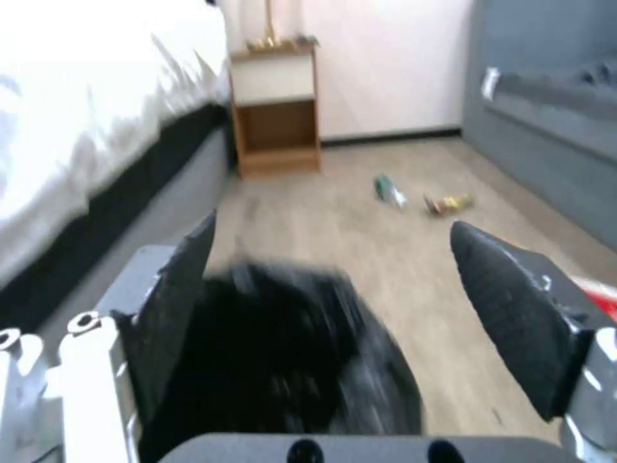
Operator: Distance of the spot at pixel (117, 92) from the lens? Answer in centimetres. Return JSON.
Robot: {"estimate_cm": 61.5}
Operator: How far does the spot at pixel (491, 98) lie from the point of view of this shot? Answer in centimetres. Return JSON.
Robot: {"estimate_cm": 137.7}
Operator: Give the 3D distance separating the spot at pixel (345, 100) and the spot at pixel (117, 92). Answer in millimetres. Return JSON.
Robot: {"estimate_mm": 1329}
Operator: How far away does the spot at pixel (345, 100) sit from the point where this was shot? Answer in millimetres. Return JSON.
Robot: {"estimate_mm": 1756}
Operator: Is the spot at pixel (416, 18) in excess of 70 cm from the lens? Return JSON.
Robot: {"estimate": true}
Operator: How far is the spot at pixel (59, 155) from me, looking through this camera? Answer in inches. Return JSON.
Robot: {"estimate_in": 18.0}
